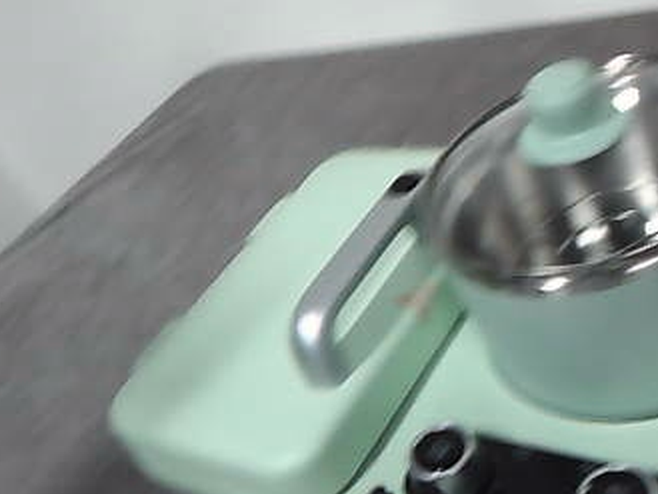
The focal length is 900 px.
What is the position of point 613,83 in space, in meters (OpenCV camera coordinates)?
(0.132, -0.076, 0.416)

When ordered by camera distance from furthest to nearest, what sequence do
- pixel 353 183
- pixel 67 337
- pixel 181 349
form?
pixel 67 337 > pixel 353 183 > pixel 181 349

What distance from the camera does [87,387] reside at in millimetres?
706

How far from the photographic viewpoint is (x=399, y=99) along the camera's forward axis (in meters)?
0.86

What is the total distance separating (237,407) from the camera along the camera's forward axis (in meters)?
0.46

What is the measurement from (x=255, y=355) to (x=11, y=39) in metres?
0.99

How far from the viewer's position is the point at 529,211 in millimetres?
453

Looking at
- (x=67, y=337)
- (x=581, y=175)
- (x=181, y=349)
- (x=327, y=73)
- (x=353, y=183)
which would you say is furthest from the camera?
(x=327, y=73)

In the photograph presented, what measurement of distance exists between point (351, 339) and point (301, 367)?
0.03 meters

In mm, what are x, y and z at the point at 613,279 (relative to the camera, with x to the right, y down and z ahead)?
(110, 12, 341)

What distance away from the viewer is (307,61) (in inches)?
40.74

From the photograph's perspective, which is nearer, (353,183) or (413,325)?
(413,325)

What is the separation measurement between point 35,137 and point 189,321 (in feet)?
3.41

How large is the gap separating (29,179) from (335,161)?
1.11 metres

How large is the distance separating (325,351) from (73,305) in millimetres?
447

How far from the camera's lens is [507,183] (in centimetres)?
44.9

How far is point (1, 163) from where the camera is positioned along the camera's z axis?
5.269 feet

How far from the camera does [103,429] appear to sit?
2.151ft

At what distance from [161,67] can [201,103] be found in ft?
0.51

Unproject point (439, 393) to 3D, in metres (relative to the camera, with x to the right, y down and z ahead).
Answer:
(0.056, 0.075, 0.453)

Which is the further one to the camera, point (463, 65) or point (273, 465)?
point (463, 65)

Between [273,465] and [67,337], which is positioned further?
[67,337]

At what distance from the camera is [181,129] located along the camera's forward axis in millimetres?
1032
